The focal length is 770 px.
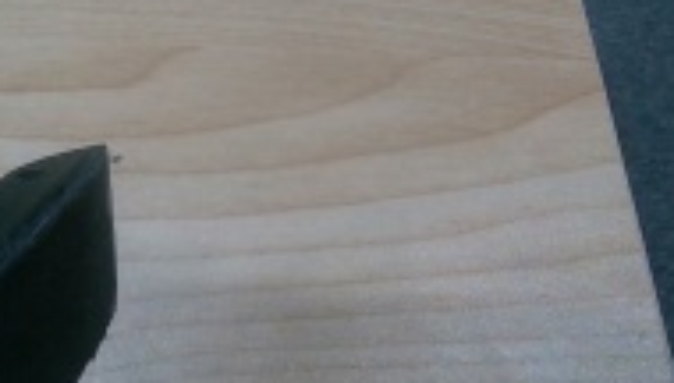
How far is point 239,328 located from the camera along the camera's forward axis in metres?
0.130

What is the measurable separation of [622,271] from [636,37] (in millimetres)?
1017

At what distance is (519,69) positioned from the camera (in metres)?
0.172

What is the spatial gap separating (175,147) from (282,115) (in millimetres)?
23

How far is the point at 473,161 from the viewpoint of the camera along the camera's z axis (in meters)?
0.154

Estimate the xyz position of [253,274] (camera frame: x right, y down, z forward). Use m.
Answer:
(-0.015, 0.015, 0.137)

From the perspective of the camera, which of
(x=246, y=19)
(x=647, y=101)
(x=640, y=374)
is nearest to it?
(x=640, y=374)

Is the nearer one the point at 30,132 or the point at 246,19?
the point at 30,132

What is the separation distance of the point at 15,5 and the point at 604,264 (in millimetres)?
143

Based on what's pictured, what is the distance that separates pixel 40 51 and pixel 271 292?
0.082 meters

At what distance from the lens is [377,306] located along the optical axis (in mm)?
134

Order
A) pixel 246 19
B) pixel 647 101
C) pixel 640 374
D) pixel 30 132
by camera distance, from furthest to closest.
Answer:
pixel 647 101
pixel 246 19
pixel 30 132
pixel 640 374

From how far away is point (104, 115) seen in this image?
0.523 ft

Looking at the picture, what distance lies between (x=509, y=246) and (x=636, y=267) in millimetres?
23

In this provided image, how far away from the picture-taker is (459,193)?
0.149 metres

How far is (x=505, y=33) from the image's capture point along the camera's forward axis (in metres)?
0.179

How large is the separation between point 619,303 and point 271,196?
65mm

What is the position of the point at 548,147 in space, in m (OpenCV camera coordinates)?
(0.043, -0.009, 0.157)

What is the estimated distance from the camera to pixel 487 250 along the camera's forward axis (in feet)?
0.464

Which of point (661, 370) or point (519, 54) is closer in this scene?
point (661, 370)

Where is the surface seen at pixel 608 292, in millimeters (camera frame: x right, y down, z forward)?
(48, 18, 136)

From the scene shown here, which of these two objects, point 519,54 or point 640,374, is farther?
point 519,54

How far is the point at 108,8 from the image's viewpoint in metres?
0.180
